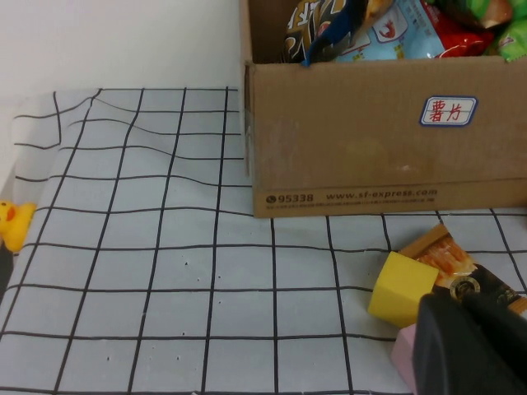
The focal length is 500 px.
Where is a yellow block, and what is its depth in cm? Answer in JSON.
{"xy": [405, 280], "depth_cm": 35.0}
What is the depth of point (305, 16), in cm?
37.5
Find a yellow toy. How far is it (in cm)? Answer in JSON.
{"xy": [15, 217], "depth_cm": 45.1}
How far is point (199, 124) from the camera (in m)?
0.544
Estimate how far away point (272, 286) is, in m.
0.390
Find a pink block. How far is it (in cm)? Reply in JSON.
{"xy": [403, 349], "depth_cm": 32.5}
